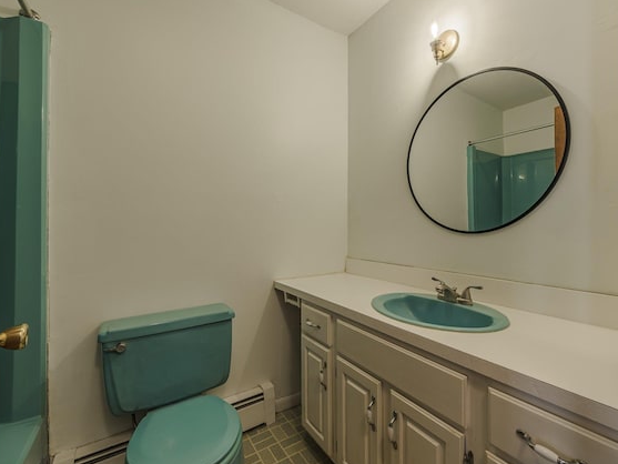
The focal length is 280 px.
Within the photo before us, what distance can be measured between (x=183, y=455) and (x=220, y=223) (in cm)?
103

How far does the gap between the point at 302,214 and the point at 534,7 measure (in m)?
1.46

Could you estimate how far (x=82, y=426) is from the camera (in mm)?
1312

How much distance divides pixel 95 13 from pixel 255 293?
155 cm

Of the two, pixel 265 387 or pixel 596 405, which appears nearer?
pixel 596 405

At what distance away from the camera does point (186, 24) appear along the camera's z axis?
151 cm

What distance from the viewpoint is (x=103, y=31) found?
134cm

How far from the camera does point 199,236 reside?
1.54m

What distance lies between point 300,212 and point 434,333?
1.18 meters

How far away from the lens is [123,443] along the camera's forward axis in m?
1.35

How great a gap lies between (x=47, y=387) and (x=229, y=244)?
96 cm

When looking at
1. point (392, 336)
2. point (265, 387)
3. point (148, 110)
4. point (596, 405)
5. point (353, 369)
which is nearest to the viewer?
point (596, 405)

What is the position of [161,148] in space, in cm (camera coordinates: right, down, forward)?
(-74, -42, 145)

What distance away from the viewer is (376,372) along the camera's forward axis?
3.37ft

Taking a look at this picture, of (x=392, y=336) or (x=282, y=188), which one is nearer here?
(x=392, y=336)

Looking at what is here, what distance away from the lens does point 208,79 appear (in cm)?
156

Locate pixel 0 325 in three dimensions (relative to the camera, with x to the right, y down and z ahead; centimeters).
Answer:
(-117, 36, 113)

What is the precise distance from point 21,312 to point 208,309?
2.24ft

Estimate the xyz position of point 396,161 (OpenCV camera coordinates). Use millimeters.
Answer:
(545, -433, 1681)

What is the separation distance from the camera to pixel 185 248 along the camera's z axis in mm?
1510

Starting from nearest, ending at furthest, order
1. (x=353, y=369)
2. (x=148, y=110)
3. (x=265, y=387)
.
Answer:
1. (x=353, y=369)
2. (x=148, y=110)
3. (x=265, y=387)

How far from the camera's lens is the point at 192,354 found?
1343 millimetres
